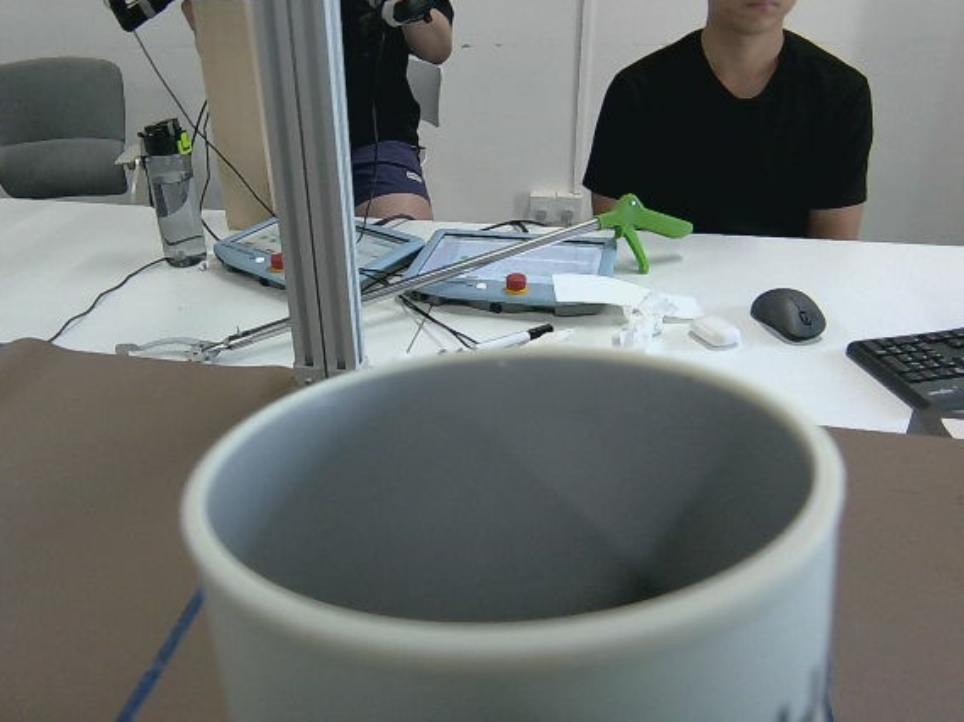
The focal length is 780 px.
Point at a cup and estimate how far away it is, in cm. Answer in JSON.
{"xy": [554, 534], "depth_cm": 14.0}
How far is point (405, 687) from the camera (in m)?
0.076
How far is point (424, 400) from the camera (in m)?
0.132
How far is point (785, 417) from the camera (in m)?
0.120
